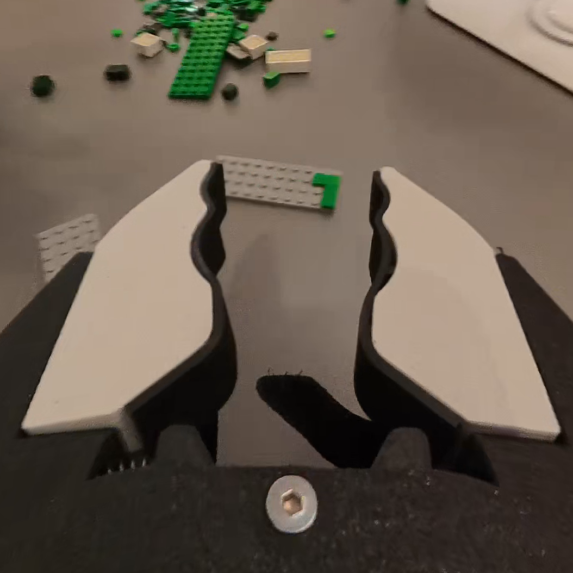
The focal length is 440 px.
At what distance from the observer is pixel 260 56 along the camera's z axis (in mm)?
323

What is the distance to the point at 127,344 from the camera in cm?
7.6

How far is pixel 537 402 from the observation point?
0.223 ft

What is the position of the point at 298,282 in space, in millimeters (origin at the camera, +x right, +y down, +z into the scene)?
(6, -5, 227)

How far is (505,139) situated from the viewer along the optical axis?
0.268 m

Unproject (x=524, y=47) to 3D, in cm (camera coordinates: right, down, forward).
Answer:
(18.6, -18.8, 30.8)

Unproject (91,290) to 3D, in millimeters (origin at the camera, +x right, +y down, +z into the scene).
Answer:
(-37, -1, 85)

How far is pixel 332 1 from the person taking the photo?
1.200ft

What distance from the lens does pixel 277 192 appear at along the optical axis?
25.5cm

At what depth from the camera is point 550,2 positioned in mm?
324

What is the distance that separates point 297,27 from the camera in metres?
0.346

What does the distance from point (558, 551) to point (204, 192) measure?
9.2cm

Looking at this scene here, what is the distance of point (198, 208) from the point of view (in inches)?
4.07
